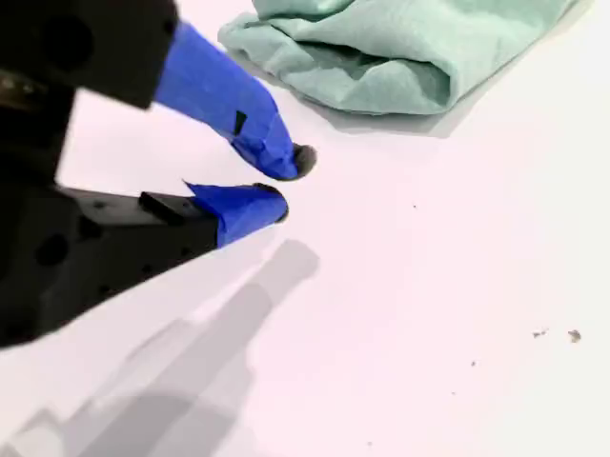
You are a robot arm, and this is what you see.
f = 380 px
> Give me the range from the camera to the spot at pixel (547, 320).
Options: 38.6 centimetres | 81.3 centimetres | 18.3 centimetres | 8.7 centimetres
8.7 centimetres
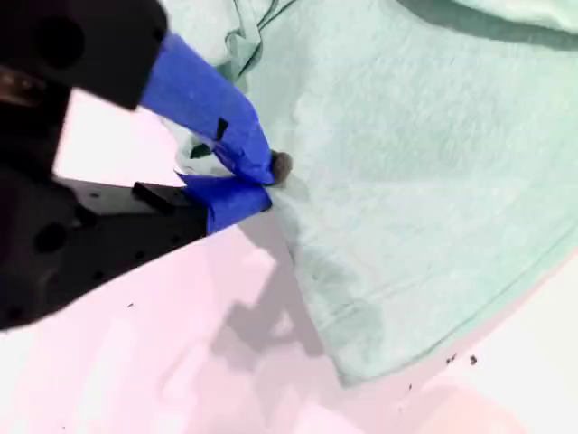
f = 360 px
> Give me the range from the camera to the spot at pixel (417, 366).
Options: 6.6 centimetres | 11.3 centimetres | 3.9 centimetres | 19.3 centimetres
11.3 centimetres
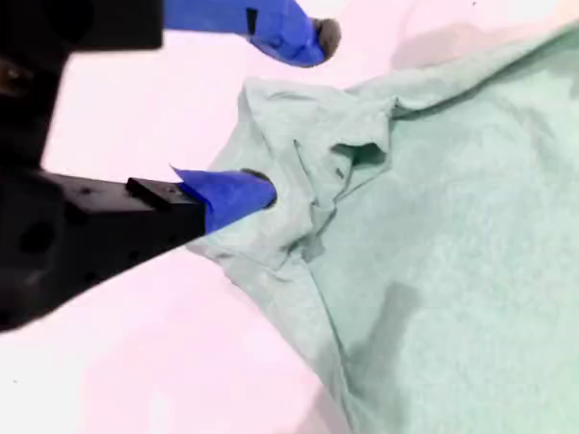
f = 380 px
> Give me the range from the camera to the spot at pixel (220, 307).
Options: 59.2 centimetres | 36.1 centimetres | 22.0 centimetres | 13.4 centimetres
22.0 centimetres
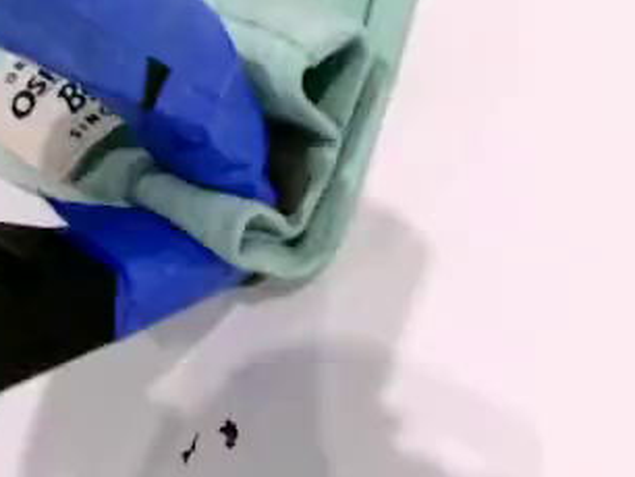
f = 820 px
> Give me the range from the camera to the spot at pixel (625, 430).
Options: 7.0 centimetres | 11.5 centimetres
7.0 centimetres
